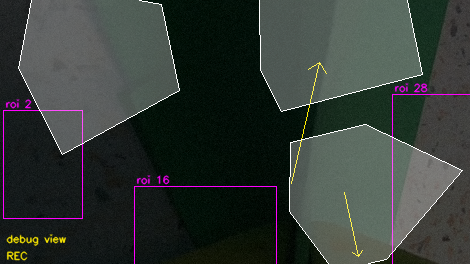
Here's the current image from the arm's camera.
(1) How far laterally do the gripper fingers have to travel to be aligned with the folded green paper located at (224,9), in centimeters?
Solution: Left 1.4 centimeters.
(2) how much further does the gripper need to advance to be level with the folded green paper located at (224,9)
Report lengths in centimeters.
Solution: Around 1.3 centimeters.
